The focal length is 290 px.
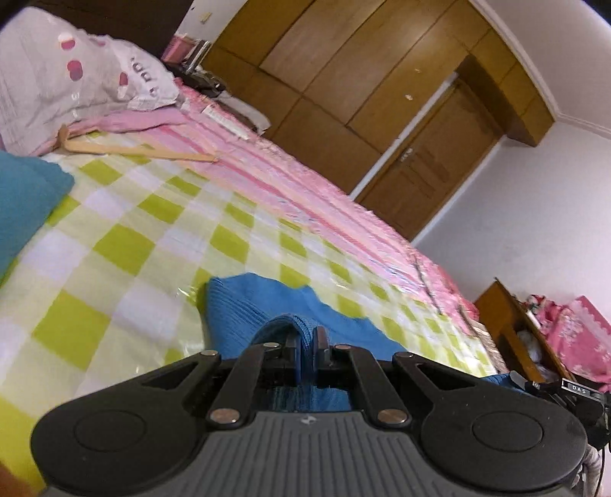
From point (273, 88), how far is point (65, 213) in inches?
80.94

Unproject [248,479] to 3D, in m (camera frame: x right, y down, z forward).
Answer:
(-0.011, 0.039, 0.041)

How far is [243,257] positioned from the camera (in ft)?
1.241

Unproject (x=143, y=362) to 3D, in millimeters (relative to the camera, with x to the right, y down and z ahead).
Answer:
(-128, 75, 188)

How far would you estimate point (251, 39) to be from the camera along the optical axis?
5.231 ft

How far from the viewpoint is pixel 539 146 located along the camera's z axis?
2.124 metres

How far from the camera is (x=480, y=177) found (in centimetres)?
280.6

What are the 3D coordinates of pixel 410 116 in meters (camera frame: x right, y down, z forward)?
(0.842, -1.232, 2.013)

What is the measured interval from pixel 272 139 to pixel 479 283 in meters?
2.162

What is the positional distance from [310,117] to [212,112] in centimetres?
124.2

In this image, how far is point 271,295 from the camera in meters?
0.326

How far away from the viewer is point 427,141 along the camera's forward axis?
2622mm

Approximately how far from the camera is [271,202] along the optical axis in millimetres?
641

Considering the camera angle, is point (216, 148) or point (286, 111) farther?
point (286, 111)

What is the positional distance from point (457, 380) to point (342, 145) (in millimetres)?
2302

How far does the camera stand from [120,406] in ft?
0.180

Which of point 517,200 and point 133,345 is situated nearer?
point 133,345

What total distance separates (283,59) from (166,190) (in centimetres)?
193.9

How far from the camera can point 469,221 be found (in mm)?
2704

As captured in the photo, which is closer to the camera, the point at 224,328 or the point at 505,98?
the point at 224,328

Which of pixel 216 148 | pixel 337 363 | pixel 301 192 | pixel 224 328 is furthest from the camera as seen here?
pixel 301 192

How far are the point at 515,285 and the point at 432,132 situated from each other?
174.1cm

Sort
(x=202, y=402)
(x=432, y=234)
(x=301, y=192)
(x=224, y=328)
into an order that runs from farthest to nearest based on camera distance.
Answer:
(x=432, y=234)
(x=301, y=192)
(x=224, y=328)
(x=202, y=402)
